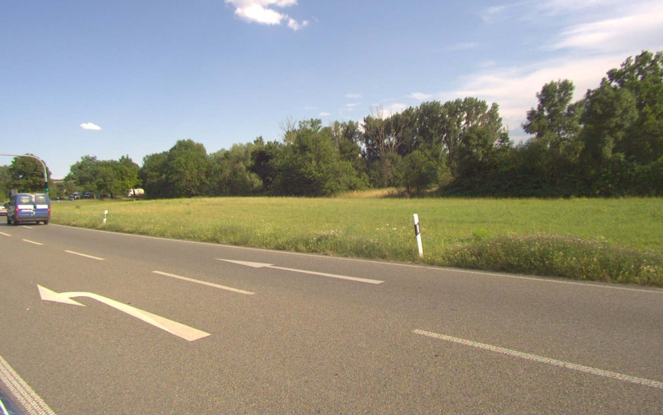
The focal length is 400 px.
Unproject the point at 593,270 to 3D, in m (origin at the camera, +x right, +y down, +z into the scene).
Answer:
(4.46, 1.04, 7.09)

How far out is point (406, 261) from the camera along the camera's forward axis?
9.07 meters

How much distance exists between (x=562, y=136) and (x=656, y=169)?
33.3 ft

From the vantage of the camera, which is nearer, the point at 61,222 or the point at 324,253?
the point at 324,253

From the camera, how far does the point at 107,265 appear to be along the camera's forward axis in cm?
923

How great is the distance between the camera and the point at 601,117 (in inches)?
1413

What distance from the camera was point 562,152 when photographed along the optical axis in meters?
37.5

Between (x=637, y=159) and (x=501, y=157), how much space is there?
10638 millimetres

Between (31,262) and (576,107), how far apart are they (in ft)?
152

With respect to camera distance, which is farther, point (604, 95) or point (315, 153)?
point (315, 153)

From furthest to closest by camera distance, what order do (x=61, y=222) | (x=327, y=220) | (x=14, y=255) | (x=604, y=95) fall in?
(x=604, y=95) > (x=61, y=222) > (x=327, y=220) > (x=14, y=255)

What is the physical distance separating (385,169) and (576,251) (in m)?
71.4

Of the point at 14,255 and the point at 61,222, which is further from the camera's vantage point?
the point at 61,222

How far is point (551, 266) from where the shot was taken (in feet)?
24.6

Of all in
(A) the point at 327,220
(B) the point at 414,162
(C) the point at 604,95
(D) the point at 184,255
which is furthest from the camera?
(B) the point at 414,162

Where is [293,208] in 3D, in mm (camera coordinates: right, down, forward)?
(-2794, 87, 28859)

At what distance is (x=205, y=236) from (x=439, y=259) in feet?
30.0

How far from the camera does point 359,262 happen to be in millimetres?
9056

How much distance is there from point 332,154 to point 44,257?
204 ft

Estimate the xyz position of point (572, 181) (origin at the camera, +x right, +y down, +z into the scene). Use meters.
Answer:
(21.42, -2.24, 36.60)

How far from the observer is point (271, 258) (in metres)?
10.2

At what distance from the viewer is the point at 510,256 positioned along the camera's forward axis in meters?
8.04

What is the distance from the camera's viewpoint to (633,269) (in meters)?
6.87
